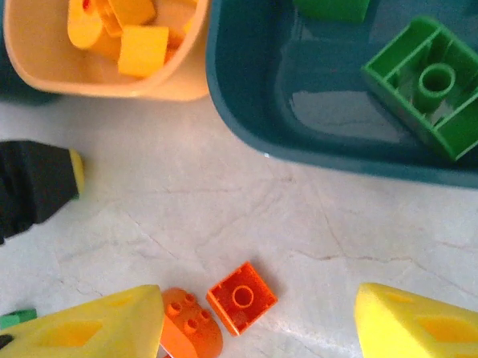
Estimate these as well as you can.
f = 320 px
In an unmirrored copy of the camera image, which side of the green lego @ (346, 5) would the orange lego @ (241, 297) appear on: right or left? left
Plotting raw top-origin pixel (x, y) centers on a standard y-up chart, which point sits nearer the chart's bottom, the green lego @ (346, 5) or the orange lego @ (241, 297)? the green lego
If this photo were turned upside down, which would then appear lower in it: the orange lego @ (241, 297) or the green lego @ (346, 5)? the green lego
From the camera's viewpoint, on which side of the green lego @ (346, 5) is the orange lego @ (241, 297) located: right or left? left
